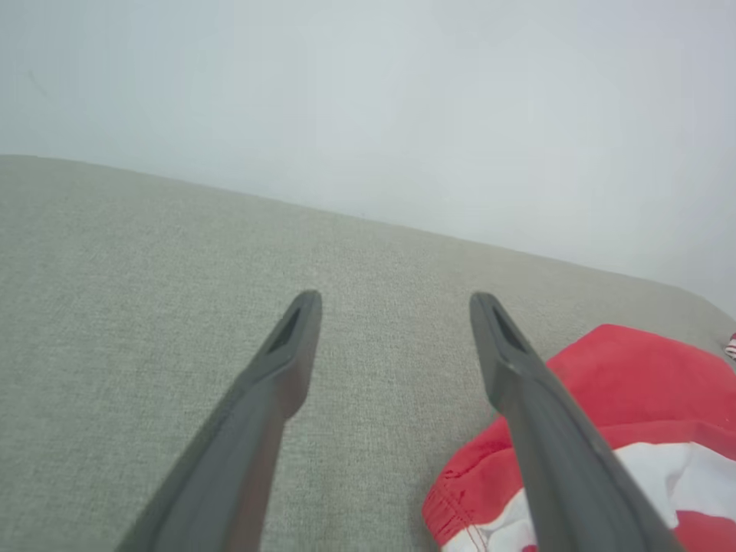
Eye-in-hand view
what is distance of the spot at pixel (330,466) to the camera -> It's roughly 19.0 centimetres from the lens.
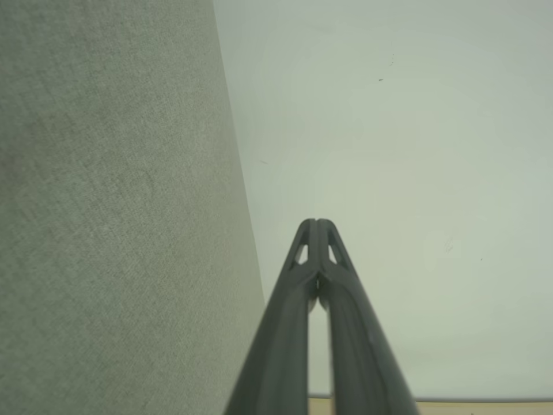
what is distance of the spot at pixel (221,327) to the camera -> It's roughly 35.1 centimetres from the lens.
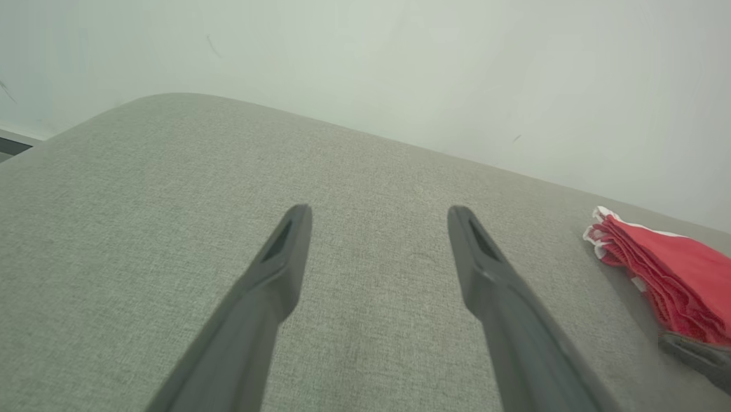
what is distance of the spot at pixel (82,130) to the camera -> It's roughly 34.2 centimetres from the lens.
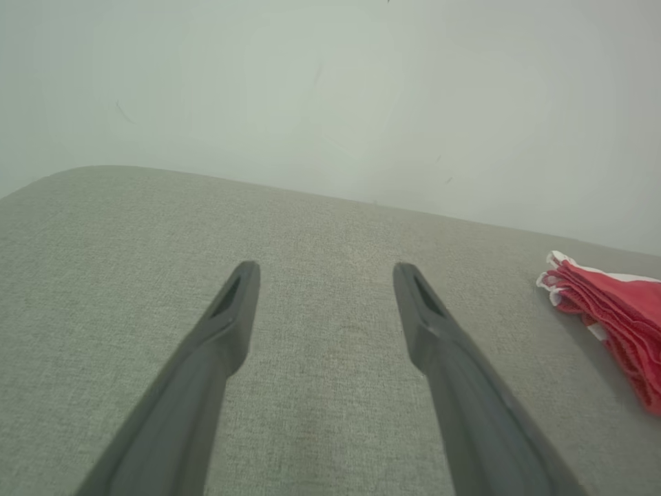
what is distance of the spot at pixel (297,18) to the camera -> It's roughly 49.5 centimetres from the lens.
